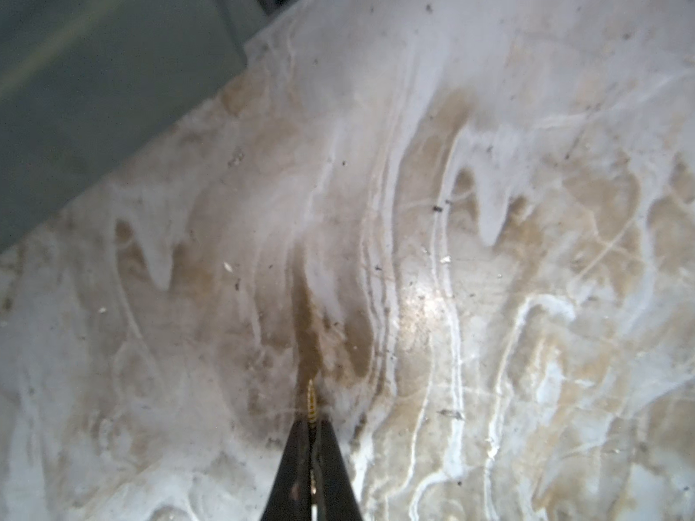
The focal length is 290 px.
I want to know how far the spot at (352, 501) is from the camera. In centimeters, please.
6.2

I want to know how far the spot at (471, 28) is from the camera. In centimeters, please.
7.7

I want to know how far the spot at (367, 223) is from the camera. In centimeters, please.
8.3

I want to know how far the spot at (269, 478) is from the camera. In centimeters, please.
9.6

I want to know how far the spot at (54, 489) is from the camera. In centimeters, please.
8.9

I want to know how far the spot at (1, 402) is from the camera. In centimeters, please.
8.1

